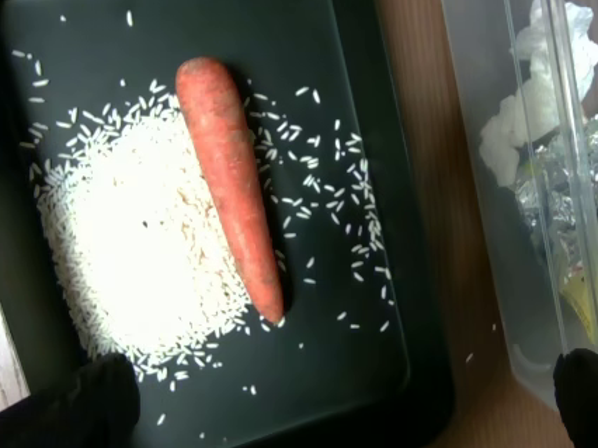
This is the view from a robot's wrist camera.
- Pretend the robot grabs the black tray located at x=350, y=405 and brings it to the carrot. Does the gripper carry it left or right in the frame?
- left
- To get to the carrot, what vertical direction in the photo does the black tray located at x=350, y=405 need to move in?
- up
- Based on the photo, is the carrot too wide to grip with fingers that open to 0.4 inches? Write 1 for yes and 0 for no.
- 1
